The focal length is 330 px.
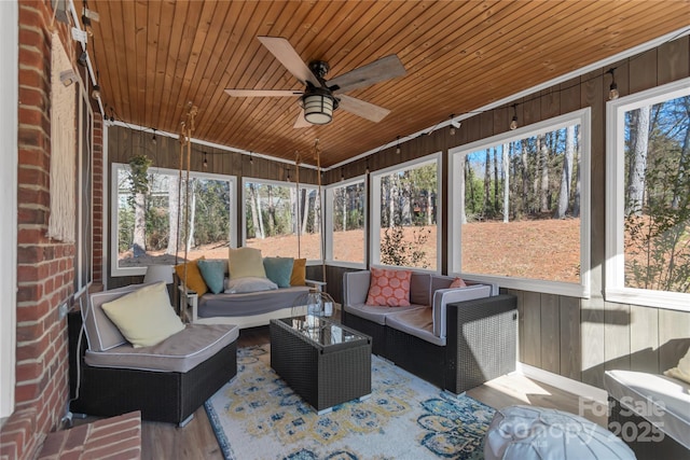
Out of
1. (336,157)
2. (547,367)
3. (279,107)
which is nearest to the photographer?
(547,367)

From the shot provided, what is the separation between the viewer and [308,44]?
8.18 ft

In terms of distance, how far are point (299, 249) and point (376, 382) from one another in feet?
9.92

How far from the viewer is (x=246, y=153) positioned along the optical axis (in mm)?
5617

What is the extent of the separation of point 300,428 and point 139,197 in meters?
4.07

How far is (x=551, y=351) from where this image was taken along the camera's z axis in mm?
2969

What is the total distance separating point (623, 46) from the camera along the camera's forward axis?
2.46 m

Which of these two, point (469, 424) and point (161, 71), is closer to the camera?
point (469, 424)

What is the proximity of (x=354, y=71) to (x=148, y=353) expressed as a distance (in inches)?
95.1

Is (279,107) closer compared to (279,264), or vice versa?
(279,107)

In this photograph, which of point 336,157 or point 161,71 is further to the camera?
point 336,157

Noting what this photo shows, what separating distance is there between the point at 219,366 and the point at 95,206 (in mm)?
2759

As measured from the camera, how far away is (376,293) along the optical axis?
13.1 ft

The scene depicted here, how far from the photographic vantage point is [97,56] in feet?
9.32

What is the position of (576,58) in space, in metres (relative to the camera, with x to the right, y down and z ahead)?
(1.83, -1.36, 2.62)

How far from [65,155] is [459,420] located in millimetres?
3056

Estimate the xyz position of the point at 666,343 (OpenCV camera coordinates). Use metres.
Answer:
(2.25, 0.79, 2.31)

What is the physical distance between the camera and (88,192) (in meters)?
3.46

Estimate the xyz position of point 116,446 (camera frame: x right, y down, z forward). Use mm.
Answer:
(-1058, 1006, 1536)

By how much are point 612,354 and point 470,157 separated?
2329 millimetres

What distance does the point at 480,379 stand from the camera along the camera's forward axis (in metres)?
2.84

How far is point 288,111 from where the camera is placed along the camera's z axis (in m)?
3.79

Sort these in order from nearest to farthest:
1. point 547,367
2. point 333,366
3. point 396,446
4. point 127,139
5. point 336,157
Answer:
point 396,446 < point 333,366 < point 547,367 < point 127,139 < point 336,157
